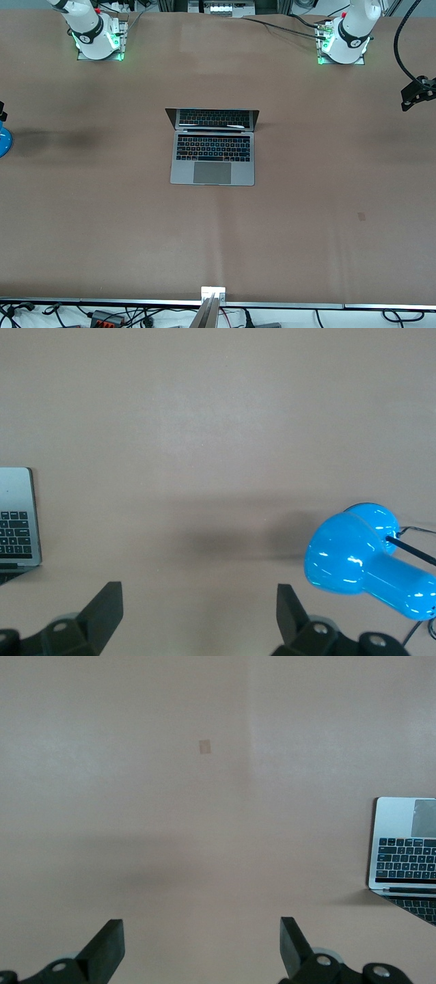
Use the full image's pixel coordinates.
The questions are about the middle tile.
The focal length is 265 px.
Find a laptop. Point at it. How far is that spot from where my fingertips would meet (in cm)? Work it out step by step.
Where the fingertips would meet: at (202, 589), depth ≈ 16.4 cm
Laptop: at (17, 519), depth ≈ 54.8 cm
Forward = object depth − fingertip depth = 54.8 − 16.4 = 38.4 cm
Right of the fingertips ≈ -41.4 cm
Down from the fingertips ≈ -0.4 cm
Total distance = √(forward² + right² + down²) = √(38.4² + (-41.4)² + (-0.4)²) = 56.5 cm
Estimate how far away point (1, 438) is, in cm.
53.2
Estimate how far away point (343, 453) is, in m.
0.537
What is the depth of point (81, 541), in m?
0.565
